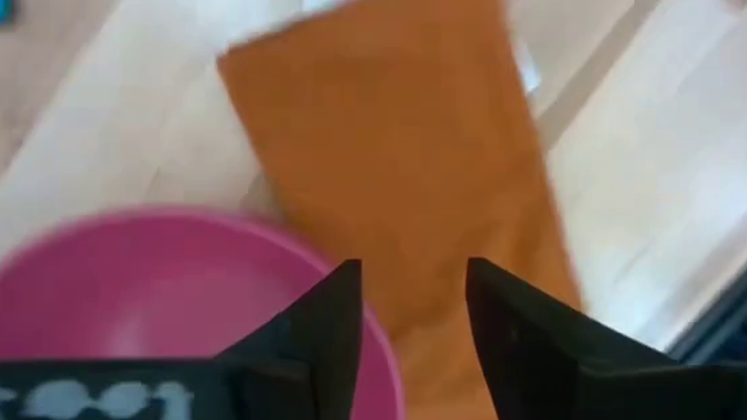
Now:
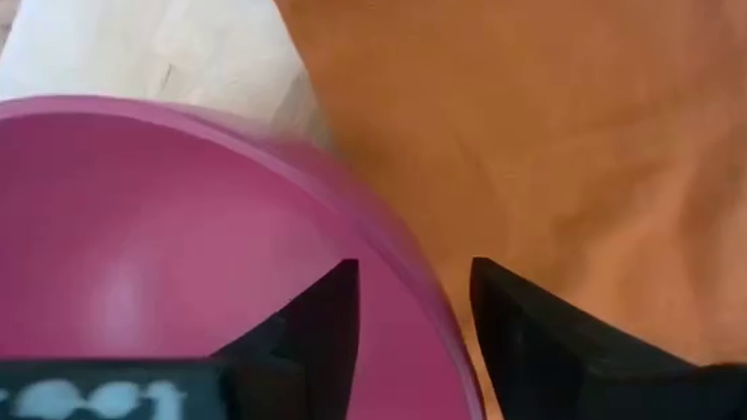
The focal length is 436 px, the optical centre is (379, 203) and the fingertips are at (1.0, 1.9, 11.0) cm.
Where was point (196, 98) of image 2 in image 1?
[178, 194]
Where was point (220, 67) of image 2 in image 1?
[197, 172]
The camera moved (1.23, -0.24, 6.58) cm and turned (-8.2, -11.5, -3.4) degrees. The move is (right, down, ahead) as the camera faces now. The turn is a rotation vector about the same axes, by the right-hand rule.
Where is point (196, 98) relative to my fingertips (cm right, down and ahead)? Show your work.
Same point in image 1: (178, 194)
Lens distortion: small
Corrected for the turn = (178, 194) rotated by (8.2, 11.5, 3.4) degrees = (277, 125)
Parallax in x = 277 - 196 = 81 px
Pixels from centre = 277 - 379 = -102 px
Depth = (focal length * move right - pixels from centre * move ahead) / parallax = (436 * 1.23 - (-102) * 6.58) / 81 = (536.28 - (-671.16)) / 81 = 1207.44 / 81 = 14.9 cm
Right of the camera = (x - centre x) * depth / focal length = (196 - 379) * 14.9 / 436 = -6.3 cm
Down from the camera = (y - centre y) * depth / focal length = (98 - 203) * 14.9 / 436 = -3.6 cm
From the fingertips = (right, down, depth) - fingertips = (-6.3, -3.6, 14.9) - (1.0, 1.9, 11.0) = (-7.3, -5.5, 3.9) cm
Between the fingers? no
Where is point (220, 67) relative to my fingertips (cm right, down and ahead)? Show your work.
Same point in image 1: (197, 172)
Lens distortion: small
Corrected for the turn = (197, 172) rotated by (8.2, 11.5, 3.4) degrees = (294, 104)
Parallax in x = 294 - 220 = 74 px
Pixels from centre = 294 - 379 = -85 px
Depth = (focal length * move right - pixels from centre * move ahead) / parallax = (436 * 1.23 - (-85) * 6.58) / 74 = (536.28 - (-559.3)) / 74 = 1095.58 / 74 = 14.8 cm
Right of the camera = (x - centre x) * depth / focal length = (220 - 379) * 14.8 / 436 = -5.4 cm
Down from the camera = (y - centre y) * depth / focal length = (67 - 203) * 14.8 / 436 = -4.6 cm
From the fingertips = (right, down, depth) - fingertips = (-5.4, -4.6, 14.8) - (1.0, 1.9, 11.0) = (-6.4, -6.5, 3.8) cm
Between the fingers? no
